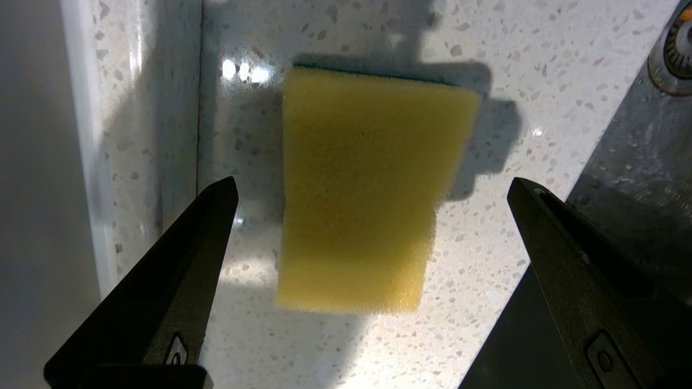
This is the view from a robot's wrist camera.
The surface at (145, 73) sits 9 centimetres from the camera.
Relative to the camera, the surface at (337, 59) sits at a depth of 12 centimetres.
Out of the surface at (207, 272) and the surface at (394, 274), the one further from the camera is the surface at (394, 274).
